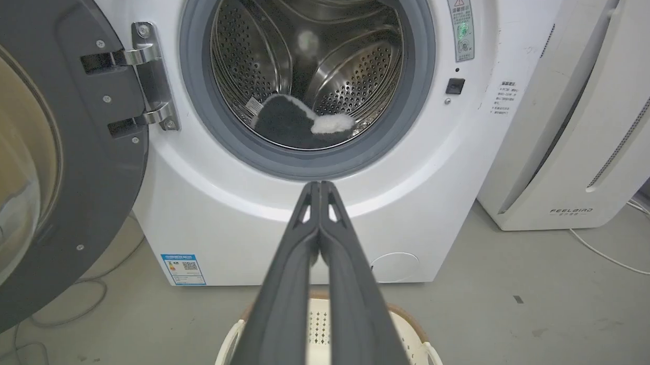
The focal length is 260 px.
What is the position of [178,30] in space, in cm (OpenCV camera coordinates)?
(-18.2, -18.9, 30.6)

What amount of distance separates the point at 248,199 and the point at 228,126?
0.135 meters

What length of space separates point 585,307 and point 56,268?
3.392 feet

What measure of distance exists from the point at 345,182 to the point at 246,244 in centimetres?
22.9

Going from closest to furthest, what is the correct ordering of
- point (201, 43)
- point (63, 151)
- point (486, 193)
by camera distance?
point (63, 151)
point (201, 43)
point (486, 193)

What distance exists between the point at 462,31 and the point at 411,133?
15.2 cm

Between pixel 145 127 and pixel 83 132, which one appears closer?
pixel 83 132

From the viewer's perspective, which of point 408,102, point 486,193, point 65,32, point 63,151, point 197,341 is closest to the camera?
point 65,32

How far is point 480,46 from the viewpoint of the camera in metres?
0.329

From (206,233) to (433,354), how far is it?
0.422 m

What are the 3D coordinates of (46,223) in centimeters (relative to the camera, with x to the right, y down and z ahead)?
(-31.5, 4.6, 27.7)

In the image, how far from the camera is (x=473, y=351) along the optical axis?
521 millimetres

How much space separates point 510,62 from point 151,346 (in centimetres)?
78.3

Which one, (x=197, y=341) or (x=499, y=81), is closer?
(x=499, y=81)

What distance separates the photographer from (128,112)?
11.77 inches

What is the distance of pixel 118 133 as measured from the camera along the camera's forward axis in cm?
30.5

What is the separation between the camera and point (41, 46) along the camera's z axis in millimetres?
218

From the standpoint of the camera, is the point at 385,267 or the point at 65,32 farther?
the point at 385,267

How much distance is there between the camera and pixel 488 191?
33.08 inches

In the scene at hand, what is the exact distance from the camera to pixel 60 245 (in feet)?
0.978

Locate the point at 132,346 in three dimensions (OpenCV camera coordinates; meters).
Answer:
(-0.383, 0.328, 0.502)

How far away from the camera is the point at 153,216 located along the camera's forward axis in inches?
17.80

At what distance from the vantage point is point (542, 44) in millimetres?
313
